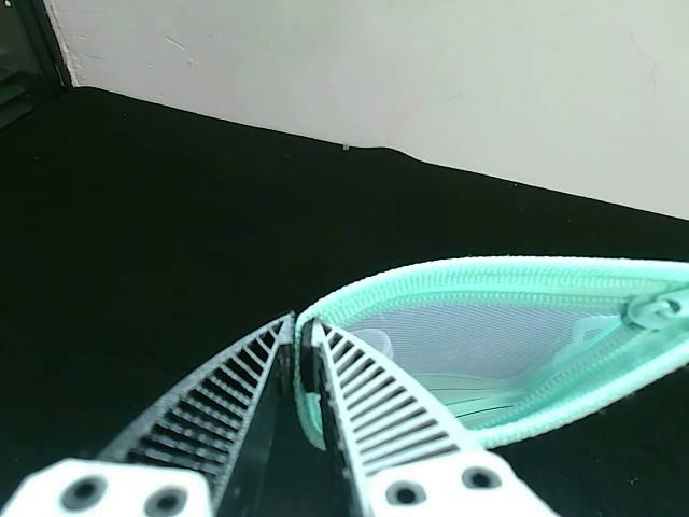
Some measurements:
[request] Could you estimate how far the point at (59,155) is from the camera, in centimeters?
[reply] 57 centimeters
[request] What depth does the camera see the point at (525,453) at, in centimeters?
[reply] 34 centimeters
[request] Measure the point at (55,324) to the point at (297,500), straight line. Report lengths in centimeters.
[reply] 26 centimeters
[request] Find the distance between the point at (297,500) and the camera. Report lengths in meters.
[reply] 0.31 meters
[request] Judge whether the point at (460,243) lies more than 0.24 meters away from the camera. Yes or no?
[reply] yes
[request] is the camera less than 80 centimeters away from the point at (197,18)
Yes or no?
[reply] yes
